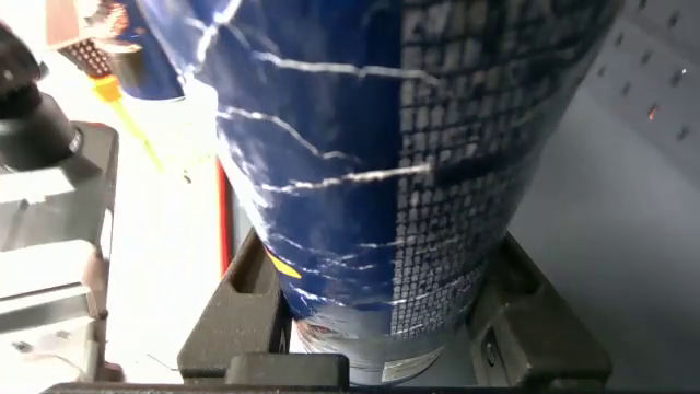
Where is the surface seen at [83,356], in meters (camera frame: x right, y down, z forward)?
(-0.249, 0.150, 0.334)

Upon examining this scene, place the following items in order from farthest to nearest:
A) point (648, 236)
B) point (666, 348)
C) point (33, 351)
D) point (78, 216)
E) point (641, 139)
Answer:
1. point (78, 216)
2. point (33, 351)
3. point (641, 139)
4. point (648, 236)
5. point (666, 348)

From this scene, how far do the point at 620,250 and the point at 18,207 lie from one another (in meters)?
0.58

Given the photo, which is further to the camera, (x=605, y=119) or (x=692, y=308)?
(x=605, y=119)

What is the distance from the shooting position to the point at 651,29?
23.6 cm

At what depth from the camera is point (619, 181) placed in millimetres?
243

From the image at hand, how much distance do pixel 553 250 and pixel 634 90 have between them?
14.1cm

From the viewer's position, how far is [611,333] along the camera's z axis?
0.19m

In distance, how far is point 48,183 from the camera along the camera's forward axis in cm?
42.8

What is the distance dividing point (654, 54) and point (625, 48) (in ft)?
0.08

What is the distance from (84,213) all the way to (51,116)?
12.9 cm

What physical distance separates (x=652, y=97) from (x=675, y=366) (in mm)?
173

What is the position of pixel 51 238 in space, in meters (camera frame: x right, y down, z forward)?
(-0.326, 0.046, 0.390)

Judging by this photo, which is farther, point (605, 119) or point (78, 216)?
point (78, 216)

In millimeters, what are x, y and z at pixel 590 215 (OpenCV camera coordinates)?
(158, 12, 230)

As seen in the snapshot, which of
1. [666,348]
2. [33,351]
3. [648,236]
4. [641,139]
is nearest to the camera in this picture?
[666,348]

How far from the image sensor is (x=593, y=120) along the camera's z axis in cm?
27.9

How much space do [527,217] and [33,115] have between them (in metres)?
0.52

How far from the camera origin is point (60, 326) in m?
0.35

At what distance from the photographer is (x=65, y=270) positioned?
366 millimetres

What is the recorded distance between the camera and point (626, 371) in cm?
17.5

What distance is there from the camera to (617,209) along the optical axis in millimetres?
230

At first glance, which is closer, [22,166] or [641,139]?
[641,139]
